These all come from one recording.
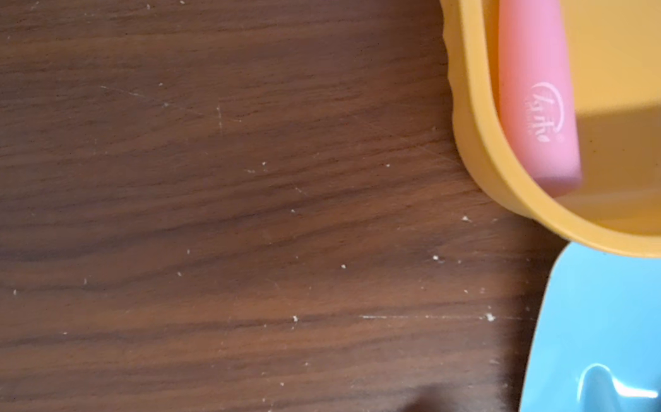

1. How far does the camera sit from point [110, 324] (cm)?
~18.7 centimetres
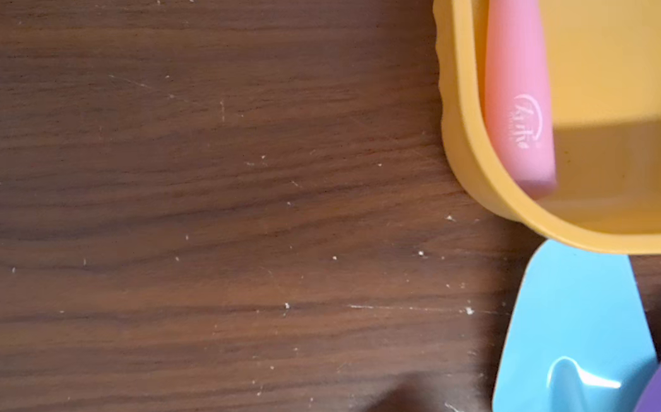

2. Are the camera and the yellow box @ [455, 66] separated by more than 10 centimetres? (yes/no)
yes
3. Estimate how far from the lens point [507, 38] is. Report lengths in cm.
~17.5 centimetres
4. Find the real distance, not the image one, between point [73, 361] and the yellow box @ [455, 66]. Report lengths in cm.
~19.9 centimetres
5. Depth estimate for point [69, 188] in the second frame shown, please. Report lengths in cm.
~19.2 centimetres
